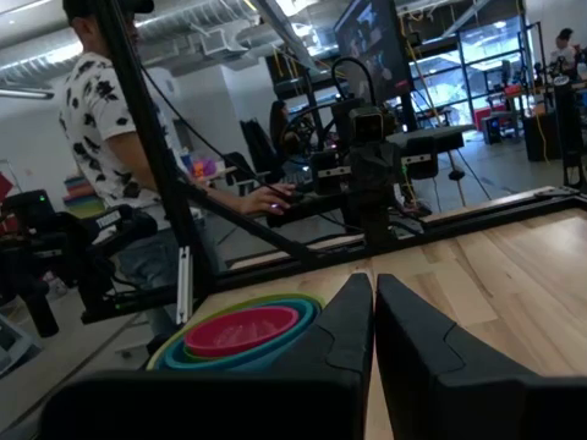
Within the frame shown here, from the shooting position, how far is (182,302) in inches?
28.89

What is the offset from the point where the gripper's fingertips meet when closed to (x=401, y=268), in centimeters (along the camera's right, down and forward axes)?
(16.0, 6.2, 54.1)

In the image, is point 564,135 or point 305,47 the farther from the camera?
point 305,47

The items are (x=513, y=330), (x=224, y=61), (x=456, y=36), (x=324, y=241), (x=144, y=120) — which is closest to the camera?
(x=513, y=330)

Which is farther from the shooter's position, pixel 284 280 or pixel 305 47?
pixel 305 47

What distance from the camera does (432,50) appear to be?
4.61 metres

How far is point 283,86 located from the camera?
4.98 metres

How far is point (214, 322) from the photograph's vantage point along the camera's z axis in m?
0.44

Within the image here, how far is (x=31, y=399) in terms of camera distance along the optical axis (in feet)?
8.12

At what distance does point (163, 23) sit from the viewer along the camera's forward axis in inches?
172.91

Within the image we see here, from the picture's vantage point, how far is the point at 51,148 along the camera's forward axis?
450.7 centimetres

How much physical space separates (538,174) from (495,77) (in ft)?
5.58

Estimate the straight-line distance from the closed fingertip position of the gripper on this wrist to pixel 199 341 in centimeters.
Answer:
32.3

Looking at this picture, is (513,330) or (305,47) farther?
(305,47)

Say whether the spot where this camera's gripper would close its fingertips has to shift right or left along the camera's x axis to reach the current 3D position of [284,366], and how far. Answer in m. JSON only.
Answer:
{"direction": "left", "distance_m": 0.023}

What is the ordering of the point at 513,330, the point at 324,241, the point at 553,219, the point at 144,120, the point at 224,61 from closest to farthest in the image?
the point at 513,330, the point at 553,219, the point at 144,120, the point at 324,241, the point at 224,61

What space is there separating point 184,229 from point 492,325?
0.57 meters

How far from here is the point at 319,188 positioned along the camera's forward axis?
22.98 inches

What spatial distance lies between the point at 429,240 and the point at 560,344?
37.6cm

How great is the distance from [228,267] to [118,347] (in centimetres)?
232.1

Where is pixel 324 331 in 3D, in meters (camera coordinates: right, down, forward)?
(0.006, 0.020, 0.071)

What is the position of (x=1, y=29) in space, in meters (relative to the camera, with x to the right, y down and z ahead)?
(-2.788, -1.829, 4.104)

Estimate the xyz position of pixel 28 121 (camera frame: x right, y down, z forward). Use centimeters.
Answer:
(-279.9, -104.6, 449.9)

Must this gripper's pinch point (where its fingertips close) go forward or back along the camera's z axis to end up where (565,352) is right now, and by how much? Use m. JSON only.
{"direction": "forward", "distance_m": 0.235}

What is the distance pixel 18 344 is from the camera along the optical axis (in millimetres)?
1792

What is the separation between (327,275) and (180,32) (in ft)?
15.13

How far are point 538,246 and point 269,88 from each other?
483.0 cm
